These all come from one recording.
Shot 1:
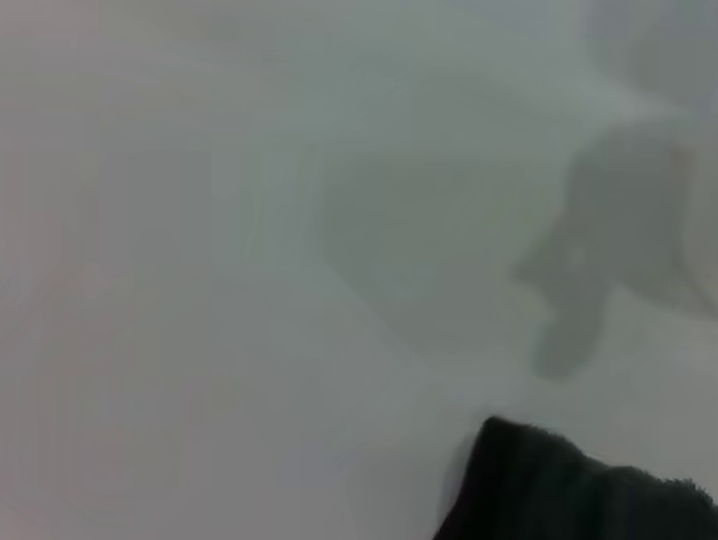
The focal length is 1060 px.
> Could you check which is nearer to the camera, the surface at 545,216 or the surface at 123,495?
The surface at 123,495 is the nearer one.
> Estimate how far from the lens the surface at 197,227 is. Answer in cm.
I'd say 27.5 centimeters.
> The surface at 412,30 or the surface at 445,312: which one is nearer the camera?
Going with the surface at 445,312.
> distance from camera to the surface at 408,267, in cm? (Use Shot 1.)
About 27.0 centimeters.
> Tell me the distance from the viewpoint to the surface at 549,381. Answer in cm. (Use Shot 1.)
Roughly 25.2 centimeters.
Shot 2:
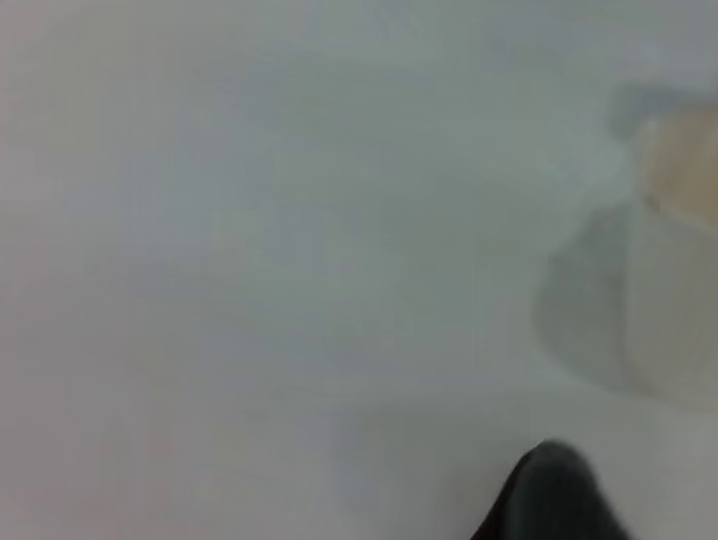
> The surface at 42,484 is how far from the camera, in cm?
Close to 32.3 centimeters.
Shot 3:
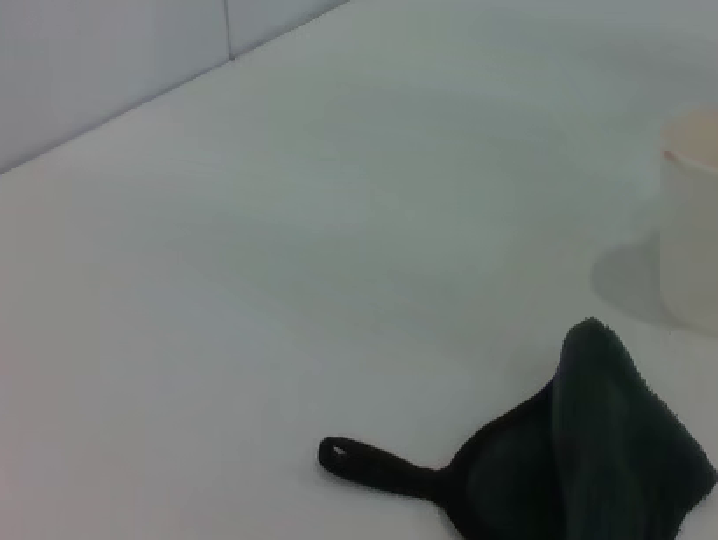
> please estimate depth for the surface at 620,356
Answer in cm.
It's 39.1 centimeters away.
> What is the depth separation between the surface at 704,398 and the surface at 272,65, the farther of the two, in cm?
The surface at 272,65 sits 29.5 centimeters further back.
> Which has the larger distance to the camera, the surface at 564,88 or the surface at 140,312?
The surface at 564,88 is more distant.
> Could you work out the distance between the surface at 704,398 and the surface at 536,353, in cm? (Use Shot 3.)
approx 6.9 centimeters
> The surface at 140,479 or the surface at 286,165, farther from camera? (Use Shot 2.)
The surface at 286,165, by depth.
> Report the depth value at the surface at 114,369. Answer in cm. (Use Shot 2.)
I'd estimate 35.6 centimeters.
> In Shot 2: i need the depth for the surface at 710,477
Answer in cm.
About 32.6 centimeters.
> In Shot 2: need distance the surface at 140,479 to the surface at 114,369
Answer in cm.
The distance is about 4.6 centimeters.
